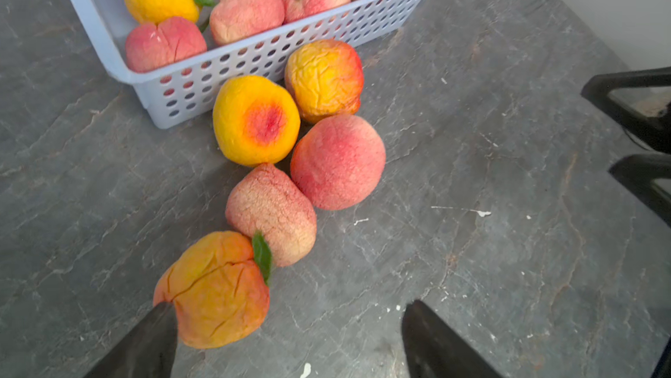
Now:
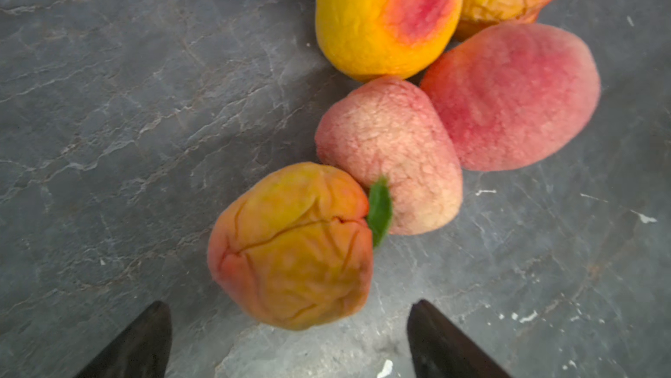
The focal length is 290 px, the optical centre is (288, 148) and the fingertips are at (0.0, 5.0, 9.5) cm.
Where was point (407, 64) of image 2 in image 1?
[271, 155]
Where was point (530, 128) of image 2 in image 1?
[343, 180]
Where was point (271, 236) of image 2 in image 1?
[189, 285]
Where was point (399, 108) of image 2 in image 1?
[263, 186]
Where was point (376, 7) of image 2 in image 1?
[240, 130]
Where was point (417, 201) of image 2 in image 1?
[281, 240]
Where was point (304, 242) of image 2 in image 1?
[210, 283]
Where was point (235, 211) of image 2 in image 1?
[167, 275]
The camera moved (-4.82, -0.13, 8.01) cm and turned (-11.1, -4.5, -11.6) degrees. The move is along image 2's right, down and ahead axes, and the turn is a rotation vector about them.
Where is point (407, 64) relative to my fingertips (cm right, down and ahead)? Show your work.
Same point in image 1: (271, 155)
Lens distortion: small
Without the rotation = (271, 155) rotated by (11.1, 4.5, 11.6) degrees = (298, 97)
Parallax in x = 298 - 407 = -109 px
Pixels from centre = 298 - 288 = 10 px
Depth = (focal length * move right - pixels from centre * move ahead) / parallax = (290 * (-4.82) - 10 * 8.01) / (-109) = (-1397.8 - 80.1) / (-109) = -1477.9 / (-109) = 13.6 cm
Right of the camera ~ 5.6 cm
Down from the camera ~ -3.7 cm
From the fingertips = (right, down, depth) - fingertips = (5.6, -3.7, 13.6) - (0.0, 5.0, 9.5) = (5.6, -8.7, 4.1) cm
If I closed now, would that point be between the fingertips? no
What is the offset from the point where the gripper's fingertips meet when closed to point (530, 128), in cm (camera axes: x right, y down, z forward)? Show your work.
Same point in image 1: (343, 180)
Lens distortion: small
Without the rotation = (343, 180) rotated by (11.1, 4.5, 11.6) degrees = (364, 137)
Parallax in x = 364 - 530 = -166 px
Pixels from centre = 364 - 288 = 76 px
Depth = (focal length * move right - pixels from centre * move ahead) / parallax = (290 * (-4.82) - 76 * 8.01) / (-166) = (-1397.8 - 608.76) / (-166) = -2006.56 / (-166) = 12.1 cm
Right of the camera = (x - centre x) * depth / focal length = (530 - 288) * 12.1 / 290 = 10.1 cm
Down from the camera = (y - centre y) * depth / focal length = (128 - 148) * 12.1 / 290 = -0.8 cm
From the fingertips = (right, down, depth) - fingertips = (10.1, -0.8, 12.1) - (0.0, 5.0, 9.5) = (10.1, -5.8, 2.6) cm
If I closed now, would that point be between the fingertips? no
